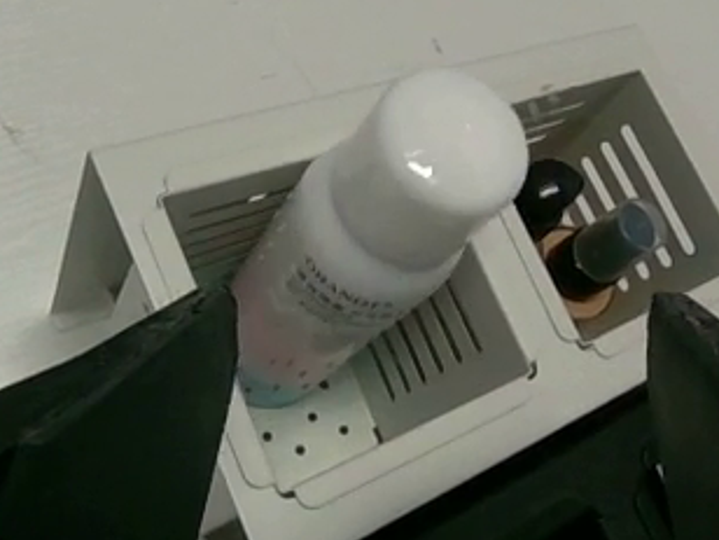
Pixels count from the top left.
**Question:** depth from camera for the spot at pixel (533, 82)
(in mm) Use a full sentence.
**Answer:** The range from the camera to the spot at pixel (533, 82) is 274 millimetres.

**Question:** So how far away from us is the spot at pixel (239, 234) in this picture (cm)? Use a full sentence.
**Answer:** Seen from the camera, the spot at pixel (239, 234) lies at a depth of 26.6 centimetres.

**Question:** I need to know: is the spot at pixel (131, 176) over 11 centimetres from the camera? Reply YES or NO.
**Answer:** YES.

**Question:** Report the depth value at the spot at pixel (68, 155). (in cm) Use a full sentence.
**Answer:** The camera is separated from the spot at pixel (68, 155) by 35.3 centimetres.

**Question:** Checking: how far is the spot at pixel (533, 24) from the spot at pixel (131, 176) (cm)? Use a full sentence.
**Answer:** The vector from the spot at pixel (533, 24) to the spot at pixel (131, 176) has a length of 30.0 centimetres.

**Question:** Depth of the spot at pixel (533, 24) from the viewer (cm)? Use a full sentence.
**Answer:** Along the camera's viewing axis, the spot at pixel (533, 24) is 46.3 centimetres out.

